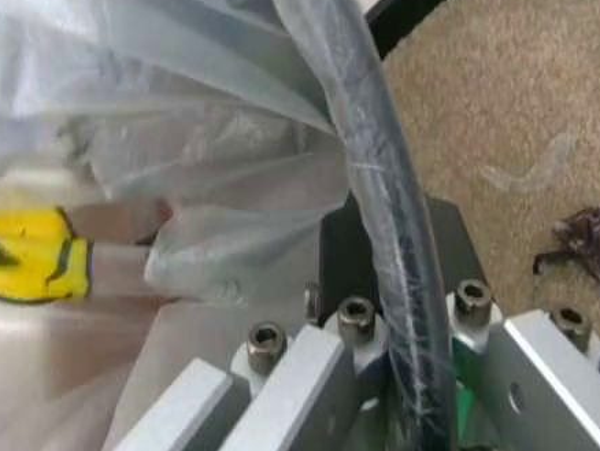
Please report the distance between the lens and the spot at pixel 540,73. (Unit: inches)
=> 14.7 inches
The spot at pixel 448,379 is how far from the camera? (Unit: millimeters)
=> 85 millimeters
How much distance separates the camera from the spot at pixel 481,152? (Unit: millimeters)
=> 394 millimeters
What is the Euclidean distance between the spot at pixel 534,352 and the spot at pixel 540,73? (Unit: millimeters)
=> 363 millimeters
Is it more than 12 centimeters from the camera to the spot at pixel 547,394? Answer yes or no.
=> no
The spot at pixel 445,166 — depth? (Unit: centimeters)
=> 41.3 centimeters
